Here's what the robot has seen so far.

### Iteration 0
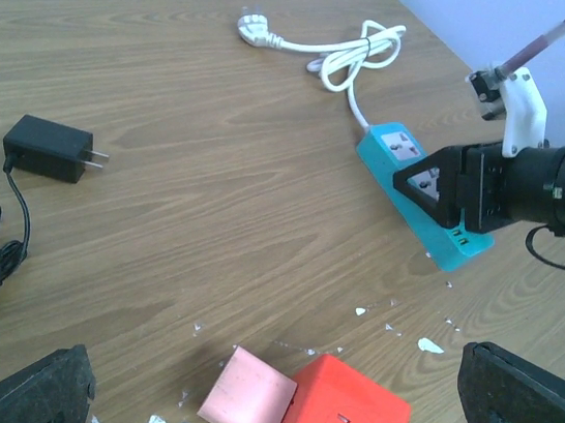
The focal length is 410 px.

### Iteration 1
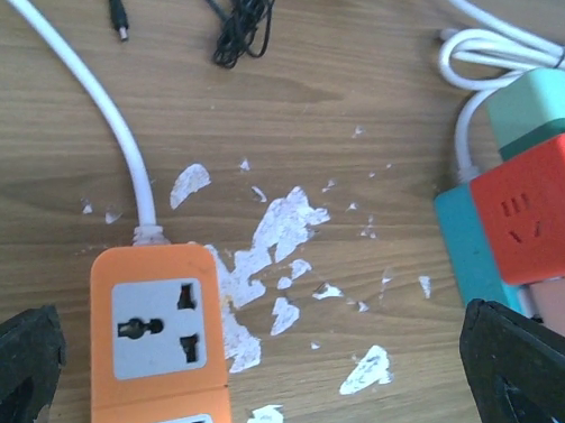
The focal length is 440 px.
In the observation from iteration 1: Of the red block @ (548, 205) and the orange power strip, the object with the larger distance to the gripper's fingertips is the red block.
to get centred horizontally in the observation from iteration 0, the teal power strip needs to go left.
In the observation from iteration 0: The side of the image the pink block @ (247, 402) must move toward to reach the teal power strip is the right.
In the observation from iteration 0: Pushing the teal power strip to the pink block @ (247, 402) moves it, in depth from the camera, closer
